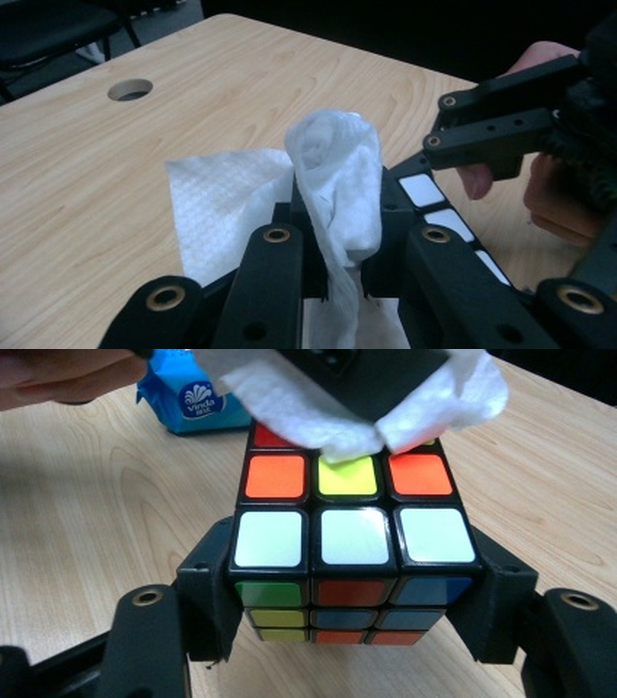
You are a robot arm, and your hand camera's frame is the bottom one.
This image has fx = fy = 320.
the wipe at <342, 415> distance from viewpoint (cm) ... 8.7
farther item, the spot at pixel <41, 604> vs the spot at pixel <32, 390> ... spot at pixel <41, 604>
distance camera to the spot at pixel <75, 475> (cm) ... 21.7
the spot at pixel <396, 448> compared to the spot at pixel <481, 507>, nearer ... spot at pixel <396, 448>
closer: the spot at pixel <401, 682> or the spot at pixel <492, 383> ... spot at pixel <492, 383>
